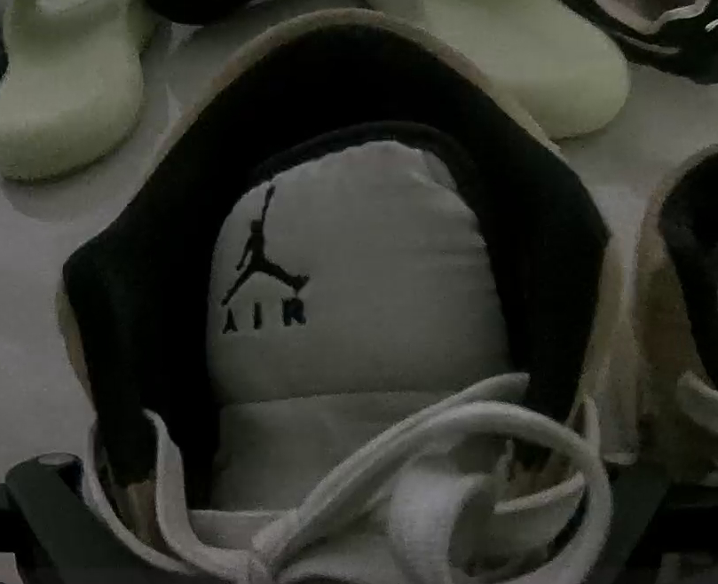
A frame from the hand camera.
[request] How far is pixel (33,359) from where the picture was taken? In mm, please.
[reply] 247
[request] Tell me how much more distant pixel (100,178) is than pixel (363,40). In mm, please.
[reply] 203
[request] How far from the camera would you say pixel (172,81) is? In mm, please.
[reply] 378
